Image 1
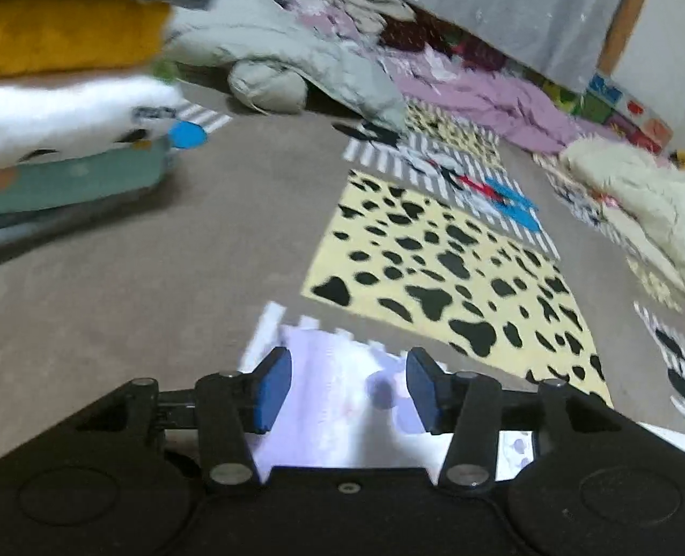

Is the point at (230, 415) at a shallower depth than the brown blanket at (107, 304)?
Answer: Yes.
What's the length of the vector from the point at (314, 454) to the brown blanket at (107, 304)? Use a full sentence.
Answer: In the real scene, the point at (314, 454) and the brown blanket at (107, 304) are separated by 5.9 inches, point to point.
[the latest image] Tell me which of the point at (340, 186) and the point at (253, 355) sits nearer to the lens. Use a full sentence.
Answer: Depth-wise, of the point at (340, 186) and the point at (253, 355), the nearer is the point at (253, 355).
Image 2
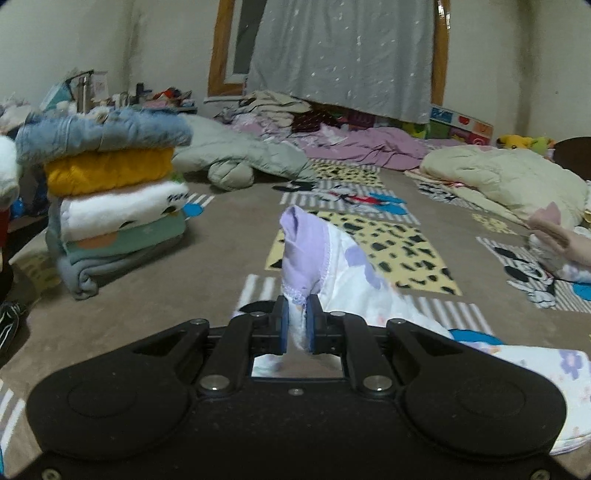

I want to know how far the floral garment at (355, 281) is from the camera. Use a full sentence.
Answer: The floral garment at (355, 281) sits 6.4 inches from the camera.
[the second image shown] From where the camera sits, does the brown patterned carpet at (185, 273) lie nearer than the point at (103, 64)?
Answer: Yes.
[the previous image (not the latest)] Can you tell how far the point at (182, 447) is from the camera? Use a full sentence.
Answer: The point at (182, 447) appears at a camera distance of 6.6 inches.
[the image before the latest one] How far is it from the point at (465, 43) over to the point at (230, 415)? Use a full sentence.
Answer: The point at (465, 43) and the point at (230, 415) sit about 65.4 inches from each other.
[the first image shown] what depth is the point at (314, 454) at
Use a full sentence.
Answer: The camera is separated from the point at (314, 454) by 7.6 inches.
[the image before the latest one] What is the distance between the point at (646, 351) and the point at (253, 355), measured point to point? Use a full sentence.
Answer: The point at (253, 355) lies at a distance from the point at (646, 351) of about 19.4 inches.
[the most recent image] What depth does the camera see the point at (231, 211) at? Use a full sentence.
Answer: The range from the camera to the point at (231, 211) is 22.7 inches.
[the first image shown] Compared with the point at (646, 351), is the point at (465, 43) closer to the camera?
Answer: No.
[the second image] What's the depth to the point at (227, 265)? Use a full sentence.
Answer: From where the picture was taken, the point at (227, 265) is about 15.4 inches away.
